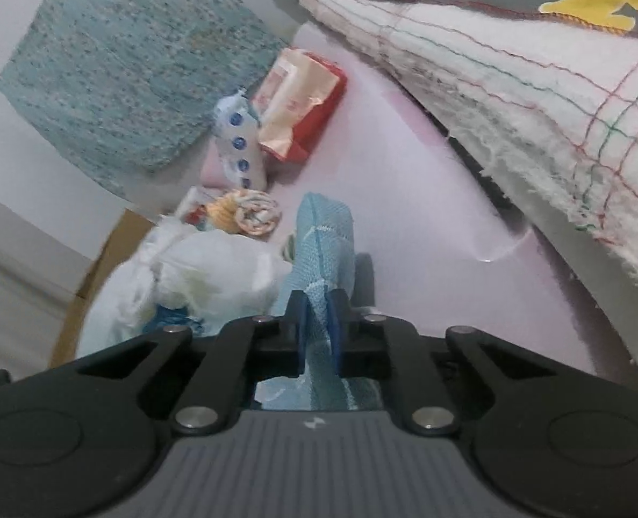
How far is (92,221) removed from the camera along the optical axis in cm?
176.7

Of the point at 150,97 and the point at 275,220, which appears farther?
the point at 150,97

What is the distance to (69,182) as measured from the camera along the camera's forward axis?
1786 mm

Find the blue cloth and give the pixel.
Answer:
(325, 233)

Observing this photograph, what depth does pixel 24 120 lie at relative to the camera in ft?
5.378

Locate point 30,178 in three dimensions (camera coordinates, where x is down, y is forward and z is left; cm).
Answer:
(-35.3, 159.9, 146.8)

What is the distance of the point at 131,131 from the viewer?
70.72 inches

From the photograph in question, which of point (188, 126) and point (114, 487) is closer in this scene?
point (114, 487)

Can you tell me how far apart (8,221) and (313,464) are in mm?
2051

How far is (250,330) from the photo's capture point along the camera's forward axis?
91 mm

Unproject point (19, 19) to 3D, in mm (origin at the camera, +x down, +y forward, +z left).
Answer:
(-1141, 1295, 1540)

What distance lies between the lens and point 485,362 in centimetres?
7.5

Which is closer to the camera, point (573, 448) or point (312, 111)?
point (573, 448)

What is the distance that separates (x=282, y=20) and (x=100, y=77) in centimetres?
95.3

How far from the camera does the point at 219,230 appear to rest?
0.377 meters

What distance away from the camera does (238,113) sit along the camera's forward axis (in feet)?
1.313

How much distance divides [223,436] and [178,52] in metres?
1.954

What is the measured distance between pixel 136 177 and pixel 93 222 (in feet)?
1.159
